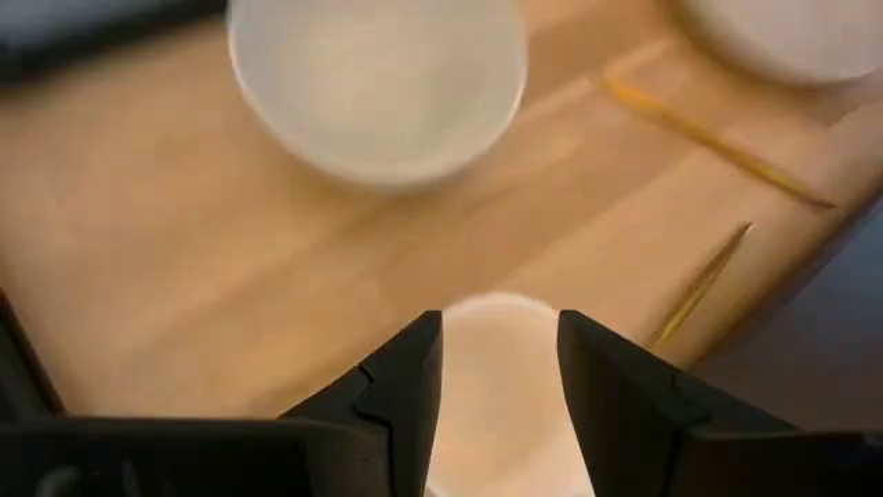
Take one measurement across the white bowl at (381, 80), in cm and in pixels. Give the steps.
Actual size ≈ 13.4 cm
Edge pixels: (244, 94), (520, 94)
Apparent size = 520 - 244 = 276 px
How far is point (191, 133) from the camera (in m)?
0.26
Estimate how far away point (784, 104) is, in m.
0.37
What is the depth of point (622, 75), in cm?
34.3
